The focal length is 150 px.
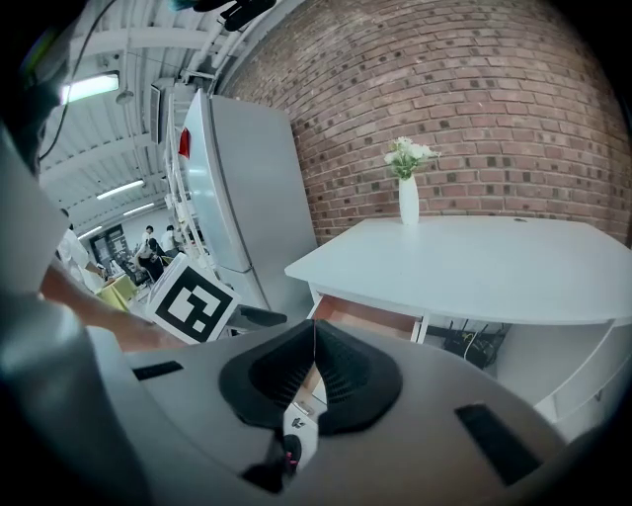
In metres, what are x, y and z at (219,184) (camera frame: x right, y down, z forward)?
(-0.383, -0.249, 0.499)

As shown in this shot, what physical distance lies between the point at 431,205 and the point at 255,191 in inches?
31.92

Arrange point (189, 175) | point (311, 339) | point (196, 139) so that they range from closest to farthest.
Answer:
1. point (311, 339)
2. point (196, 139)
3. point (189, 175)

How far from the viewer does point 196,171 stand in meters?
0.558

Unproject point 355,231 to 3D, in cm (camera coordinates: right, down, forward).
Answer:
(15.4, -6.8, 60.9)

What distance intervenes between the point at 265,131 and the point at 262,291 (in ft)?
2.647

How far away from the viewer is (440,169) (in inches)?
19.45

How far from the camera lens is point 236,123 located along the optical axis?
0.510 metres

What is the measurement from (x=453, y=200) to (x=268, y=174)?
875 mm

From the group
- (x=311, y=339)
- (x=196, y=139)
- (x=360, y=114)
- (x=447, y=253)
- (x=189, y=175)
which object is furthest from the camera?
(x=189, y=175)

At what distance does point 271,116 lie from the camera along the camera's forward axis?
0.649m

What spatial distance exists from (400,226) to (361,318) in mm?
372

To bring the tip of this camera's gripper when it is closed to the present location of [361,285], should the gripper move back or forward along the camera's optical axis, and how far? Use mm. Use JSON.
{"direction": "forward", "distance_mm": 152}

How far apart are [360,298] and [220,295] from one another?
0.952 ft

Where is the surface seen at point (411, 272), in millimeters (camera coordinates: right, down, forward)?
(177, 46, 255)

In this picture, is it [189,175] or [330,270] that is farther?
[189,175]

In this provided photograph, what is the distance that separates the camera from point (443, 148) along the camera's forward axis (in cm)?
44.9

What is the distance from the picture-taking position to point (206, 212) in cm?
63.1

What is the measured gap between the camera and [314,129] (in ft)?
2.497

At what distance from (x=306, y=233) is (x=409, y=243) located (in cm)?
65.0

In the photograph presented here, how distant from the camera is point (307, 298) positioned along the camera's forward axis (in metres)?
0.958

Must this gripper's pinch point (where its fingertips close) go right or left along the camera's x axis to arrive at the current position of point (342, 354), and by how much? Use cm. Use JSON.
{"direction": "right", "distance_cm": 2.1}

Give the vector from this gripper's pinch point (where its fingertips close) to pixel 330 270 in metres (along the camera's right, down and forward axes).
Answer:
(0.036, -0.002, 0.231)

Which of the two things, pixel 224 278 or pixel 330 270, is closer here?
pixel 330 270

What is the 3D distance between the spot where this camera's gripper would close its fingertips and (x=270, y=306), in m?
0.697

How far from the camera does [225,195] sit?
527 millimetres
